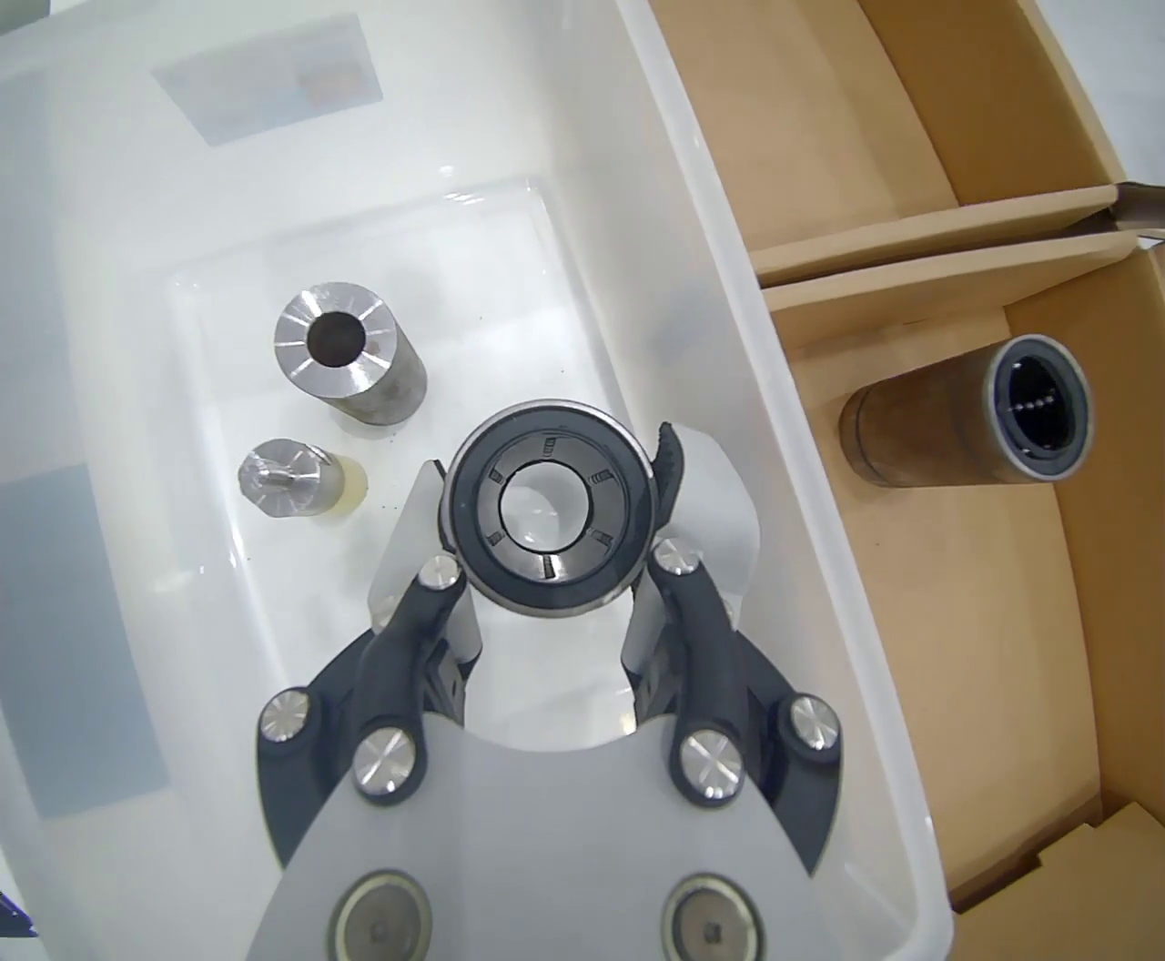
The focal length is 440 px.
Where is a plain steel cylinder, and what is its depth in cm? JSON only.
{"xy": [341, 345], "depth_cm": 14.2}
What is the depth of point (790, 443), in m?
0.096
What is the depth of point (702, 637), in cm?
7.4
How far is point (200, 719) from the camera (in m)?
0.169
